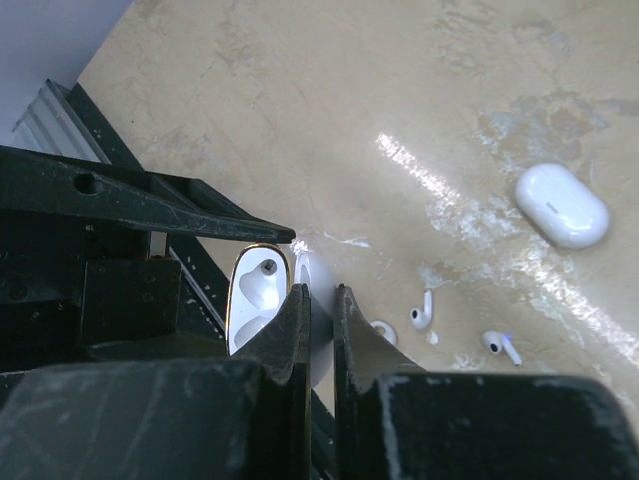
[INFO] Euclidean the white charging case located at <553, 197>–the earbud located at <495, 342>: 4.3 inches.
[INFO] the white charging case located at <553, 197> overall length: 2.6 inches.
